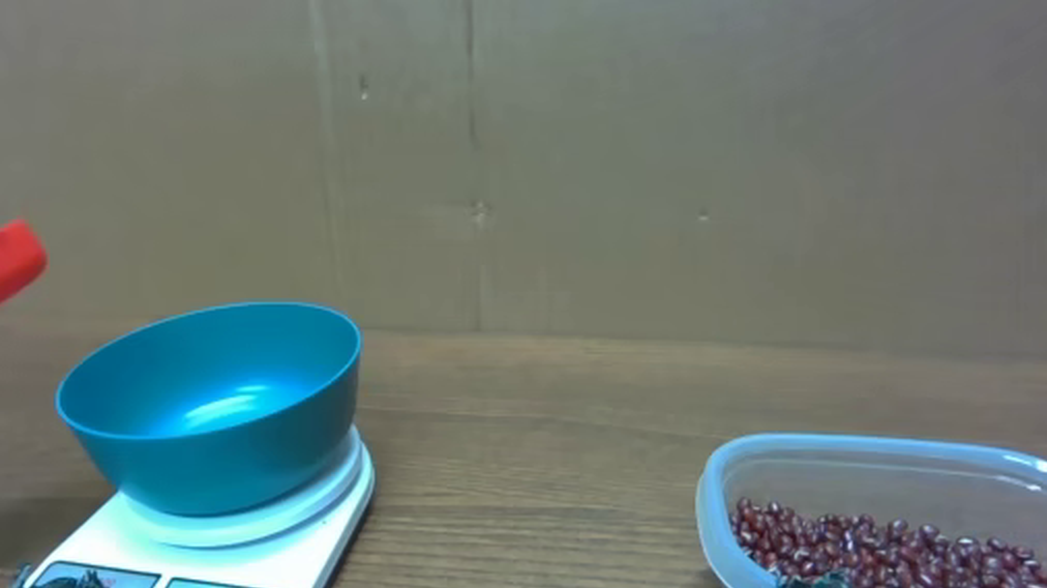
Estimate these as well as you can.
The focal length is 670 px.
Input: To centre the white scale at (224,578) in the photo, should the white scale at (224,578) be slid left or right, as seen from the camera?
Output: right
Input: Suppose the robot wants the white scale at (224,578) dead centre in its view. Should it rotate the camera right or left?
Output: left
